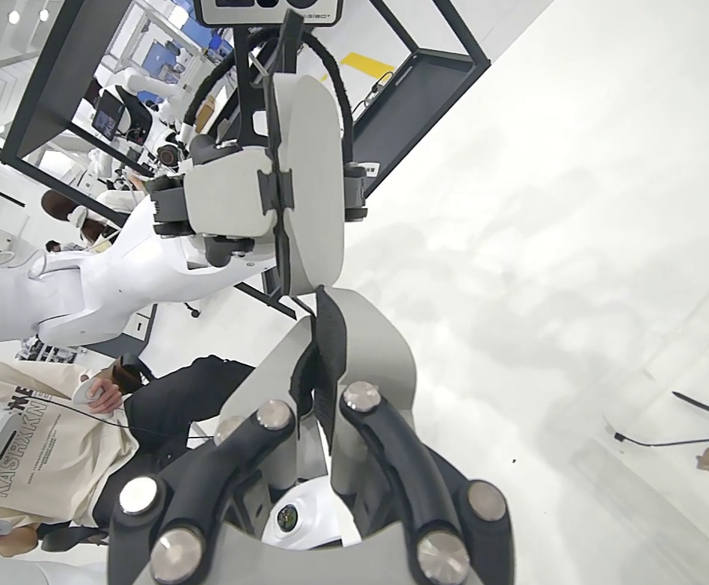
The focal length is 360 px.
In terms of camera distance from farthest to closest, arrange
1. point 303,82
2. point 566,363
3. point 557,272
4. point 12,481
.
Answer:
1. point 12,481
2. point 557,272
3. point 566,363
4. point 303,82

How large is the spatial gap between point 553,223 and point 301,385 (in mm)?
263

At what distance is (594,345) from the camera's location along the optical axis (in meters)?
0.230

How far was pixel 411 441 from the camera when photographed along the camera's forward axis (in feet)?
0.247

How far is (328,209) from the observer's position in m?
0.107

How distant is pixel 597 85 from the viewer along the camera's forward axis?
12.37 inches

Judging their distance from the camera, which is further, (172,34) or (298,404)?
(172,34)

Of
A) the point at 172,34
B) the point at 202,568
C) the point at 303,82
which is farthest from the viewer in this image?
the point at 172,34

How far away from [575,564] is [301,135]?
242mm

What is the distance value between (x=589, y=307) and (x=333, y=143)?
0.710 feet

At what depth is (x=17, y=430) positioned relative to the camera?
73.4 centimetres

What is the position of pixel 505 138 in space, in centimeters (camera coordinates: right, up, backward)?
(14.5, 14.6, -36.1)

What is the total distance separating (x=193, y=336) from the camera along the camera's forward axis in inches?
93.63

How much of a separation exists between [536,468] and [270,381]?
0.200 metres

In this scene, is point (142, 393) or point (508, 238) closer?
point (508, 238)

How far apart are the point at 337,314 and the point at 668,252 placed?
0.233 meters

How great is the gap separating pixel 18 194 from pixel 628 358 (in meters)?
4.811

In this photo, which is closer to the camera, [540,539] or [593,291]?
[540,539]

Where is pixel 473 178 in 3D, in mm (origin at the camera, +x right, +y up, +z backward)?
(115, 108, -366)

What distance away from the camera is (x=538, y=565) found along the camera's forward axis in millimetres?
198

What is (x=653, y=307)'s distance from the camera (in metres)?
0.218

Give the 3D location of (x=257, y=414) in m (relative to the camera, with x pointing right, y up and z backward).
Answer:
(-0.022, -0.028, -0.080)

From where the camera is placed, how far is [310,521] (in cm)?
60.3
